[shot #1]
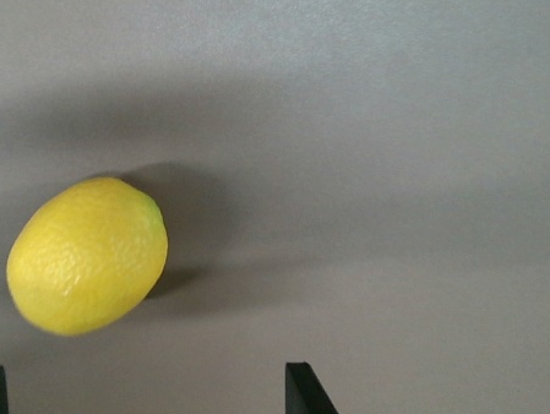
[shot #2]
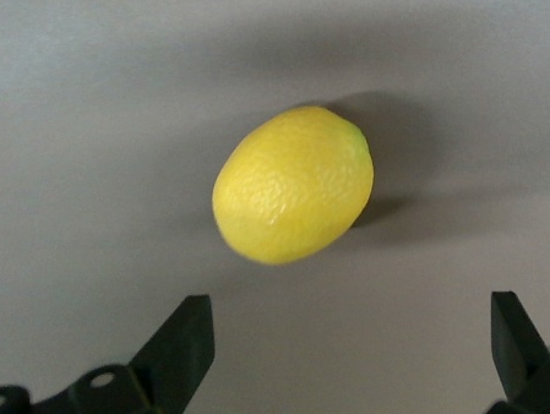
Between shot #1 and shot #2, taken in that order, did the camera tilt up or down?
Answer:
Down.
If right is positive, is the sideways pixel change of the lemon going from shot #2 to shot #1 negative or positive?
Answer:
Negative.
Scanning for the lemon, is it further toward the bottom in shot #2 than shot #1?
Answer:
No.
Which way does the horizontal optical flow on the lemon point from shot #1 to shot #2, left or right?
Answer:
Right.
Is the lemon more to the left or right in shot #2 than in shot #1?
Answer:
Right.
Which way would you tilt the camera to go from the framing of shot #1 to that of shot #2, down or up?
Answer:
Down.
